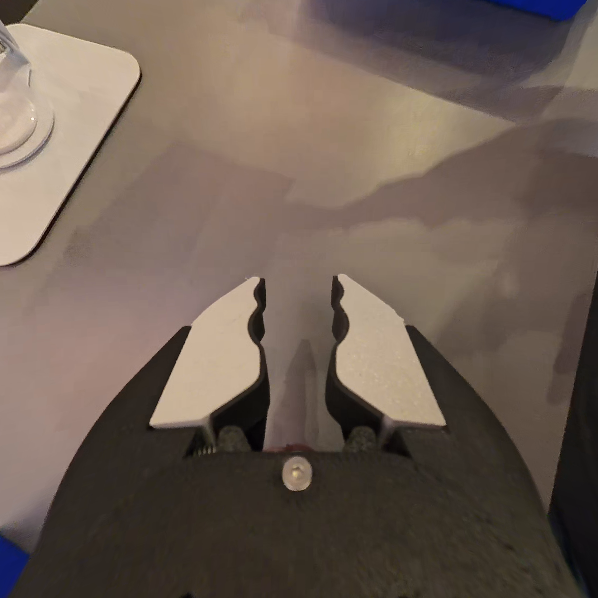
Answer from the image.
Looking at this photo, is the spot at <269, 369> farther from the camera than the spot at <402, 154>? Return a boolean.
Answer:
false
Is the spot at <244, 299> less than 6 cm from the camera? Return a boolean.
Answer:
false
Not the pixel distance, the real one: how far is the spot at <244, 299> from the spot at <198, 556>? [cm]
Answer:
approx. 7.8 cm
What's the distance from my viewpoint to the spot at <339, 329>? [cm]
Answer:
approx. 10.0 cm
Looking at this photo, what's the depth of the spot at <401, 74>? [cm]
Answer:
approx. 22.8 cm
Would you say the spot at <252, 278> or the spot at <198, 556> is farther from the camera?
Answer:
the spot at <252, 278>
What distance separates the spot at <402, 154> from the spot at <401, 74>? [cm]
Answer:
approx. 8.4 cm
